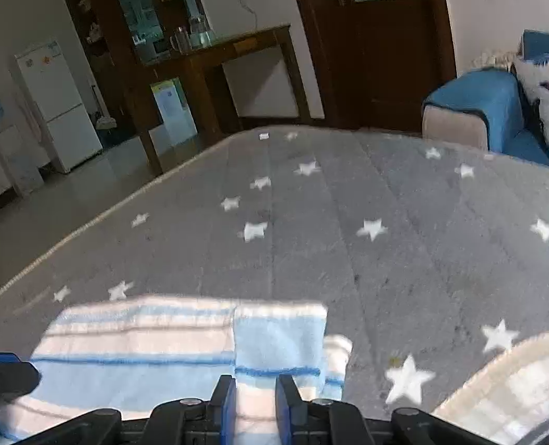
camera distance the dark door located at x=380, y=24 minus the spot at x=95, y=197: -76.7 centimeters.
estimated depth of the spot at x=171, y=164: 279.4 centimeters.
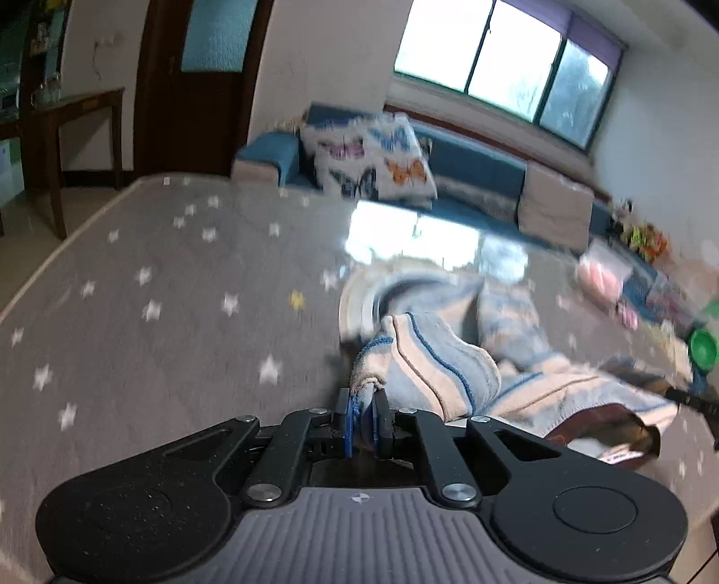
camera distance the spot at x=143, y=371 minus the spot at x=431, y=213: -137.8 centimeters.
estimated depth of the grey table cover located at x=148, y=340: 27.9 centimeters.
